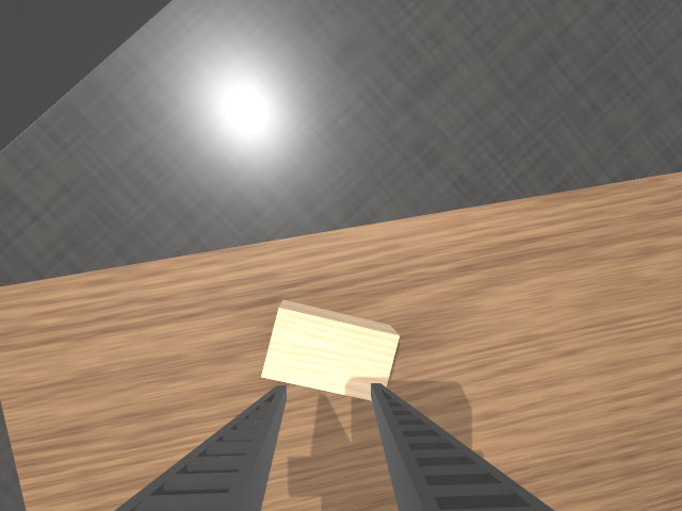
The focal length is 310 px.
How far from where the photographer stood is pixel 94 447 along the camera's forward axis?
17.5 centimetres

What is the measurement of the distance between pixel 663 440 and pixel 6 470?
0.40m

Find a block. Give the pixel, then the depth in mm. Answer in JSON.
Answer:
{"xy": [329, 350], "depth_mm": 161}

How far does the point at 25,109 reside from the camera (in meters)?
0.78

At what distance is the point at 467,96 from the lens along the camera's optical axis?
185 mm

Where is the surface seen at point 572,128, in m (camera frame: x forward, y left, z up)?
(0.191, -0.142, 0.078)

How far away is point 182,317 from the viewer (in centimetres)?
17.6

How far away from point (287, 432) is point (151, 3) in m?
1.07

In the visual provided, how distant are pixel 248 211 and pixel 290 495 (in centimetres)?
17.0

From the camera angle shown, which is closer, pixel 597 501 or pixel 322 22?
pixel 322 22

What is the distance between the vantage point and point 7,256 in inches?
6.63

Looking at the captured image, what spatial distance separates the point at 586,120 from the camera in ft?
0.63

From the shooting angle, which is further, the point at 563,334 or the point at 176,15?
the point at 563,334

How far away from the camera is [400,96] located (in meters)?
0.18

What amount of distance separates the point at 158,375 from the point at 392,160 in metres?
0.18

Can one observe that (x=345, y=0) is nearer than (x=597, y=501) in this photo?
Yes

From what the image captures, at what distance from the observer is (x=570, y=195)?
19.1 centimetres

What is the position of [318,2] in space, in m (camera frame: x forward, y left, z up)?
(0.176, 0.013, 0.144)
